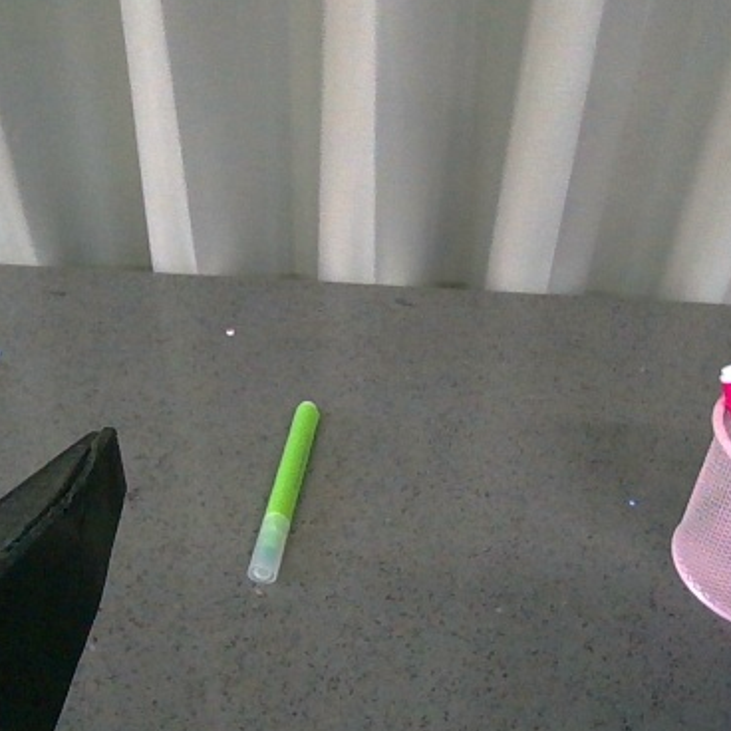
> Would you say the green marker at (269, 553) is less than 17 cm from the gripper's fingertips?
no
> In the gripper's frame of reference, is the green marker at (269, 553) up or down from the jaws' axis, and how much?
26.1 cm down
